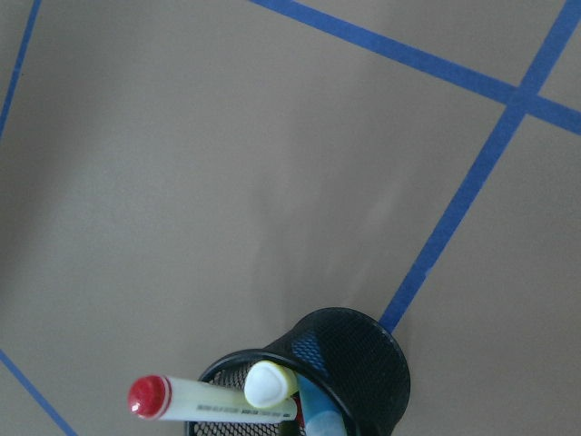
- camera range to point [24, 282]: 40 centimeters
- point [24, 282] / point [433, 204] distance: 38 centimeters
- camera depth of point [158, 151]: 32 centimeters
